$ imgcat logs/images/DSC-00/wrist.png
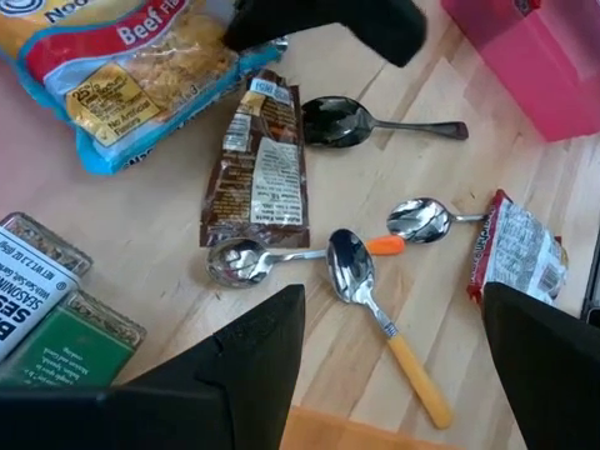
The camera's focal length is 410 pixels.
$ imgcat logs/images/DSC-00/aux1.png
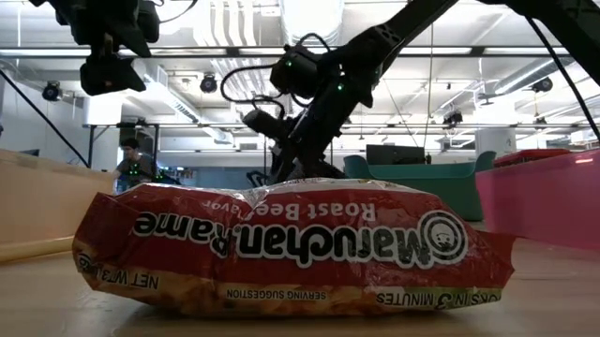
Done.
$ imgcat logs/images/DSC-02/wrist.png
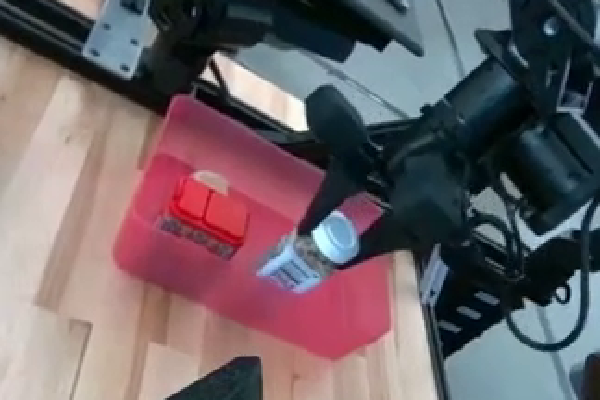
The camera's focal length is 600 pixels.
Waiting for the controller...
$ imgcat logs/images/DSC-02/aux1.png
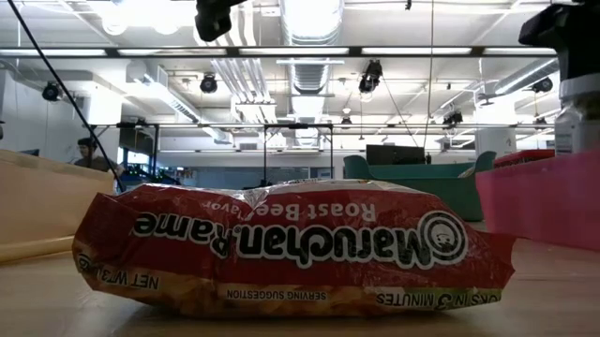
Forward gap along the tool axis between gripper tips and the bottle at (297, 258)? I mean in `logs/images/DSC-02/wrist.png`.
Roughly 365 mm
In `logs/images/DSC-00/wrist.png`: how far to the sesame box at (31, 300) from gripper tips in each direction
161 mm left, 38 mm down, 64 mm forward
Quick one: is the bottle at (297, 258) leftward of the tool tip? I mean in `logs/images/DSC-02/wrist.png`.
Yes
